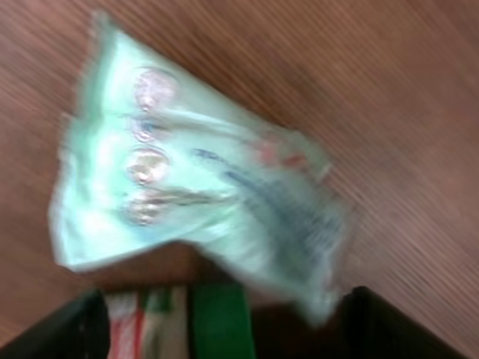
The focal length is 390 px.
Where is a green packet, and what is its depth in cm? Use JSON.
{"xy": [187, 172], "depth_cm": 16.3}
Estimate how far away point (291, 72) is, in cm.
16.1
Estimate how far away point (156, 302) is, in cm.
18.3
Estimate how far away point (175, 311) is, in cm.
17.5
